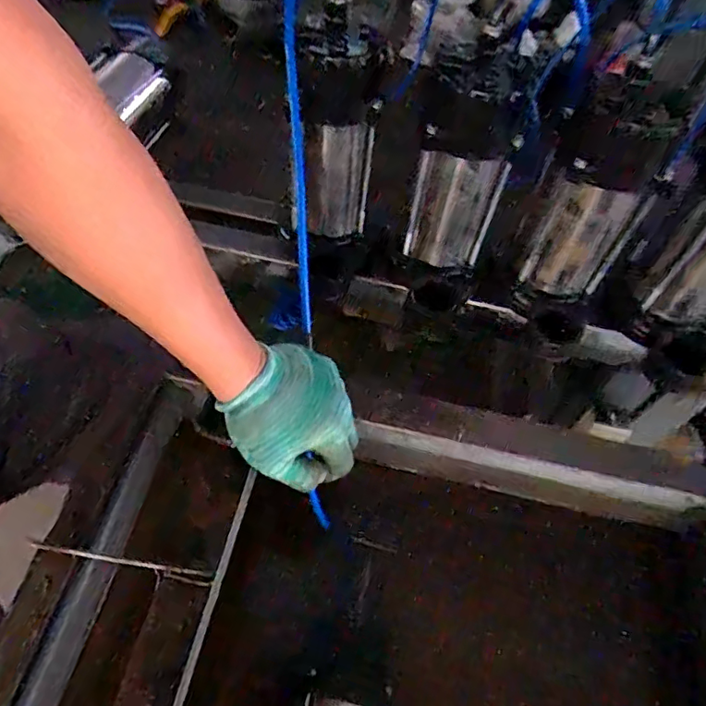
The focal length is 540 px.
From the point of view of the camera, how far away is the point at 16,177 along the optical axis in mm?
278

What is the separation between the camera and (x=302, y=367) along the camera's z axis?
1.526 feet

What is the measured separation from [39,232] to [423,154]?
326mm

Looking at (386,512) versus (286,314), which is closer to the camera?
(386,512)

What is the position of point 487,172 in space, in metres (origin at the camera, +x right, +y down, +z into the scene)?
(0.120, -0.162, 0.482)

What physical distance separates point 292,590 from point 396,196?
439 mm

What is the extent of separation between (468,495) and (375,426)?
15.0 cm

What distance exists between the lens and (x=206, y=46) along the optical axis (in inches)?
37.74

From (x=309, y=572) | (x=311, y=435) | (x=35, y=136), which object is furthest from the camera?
(x=309, y=572)

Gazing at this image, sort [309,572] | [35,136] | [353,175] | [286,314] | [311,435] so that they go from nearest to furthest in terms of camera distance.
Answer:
[35,136]
[311,435]
[353,175]
[309,572]
[286,314]

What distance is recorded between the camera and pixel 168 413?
1.941 feet

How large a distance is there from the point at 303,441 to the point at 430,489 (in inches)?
8.91

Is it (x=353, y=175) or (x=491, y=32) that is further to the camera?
(x=353, y=175)

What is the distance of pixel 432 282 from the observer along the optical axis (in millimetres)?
607

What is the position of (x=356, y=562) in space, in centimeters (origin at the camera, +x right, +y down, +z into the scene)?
(0.4, 23.5, 60.5)

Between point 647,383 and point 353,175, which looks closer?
point 353,175

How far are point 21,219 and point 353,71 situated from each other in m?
0.297

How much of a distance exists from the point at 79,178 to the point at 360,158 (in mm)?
303

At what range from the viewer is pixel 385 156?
51.3cm

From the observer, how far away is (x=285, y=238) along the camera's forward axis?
2.074 ft

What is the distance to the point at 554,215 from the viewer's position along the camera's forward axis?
0.506 meters

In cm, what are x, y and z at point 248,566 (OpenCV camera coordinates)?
(-11.9, 24.2, 61.0)

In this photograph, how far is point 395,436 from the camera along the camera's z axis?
0.529 meters
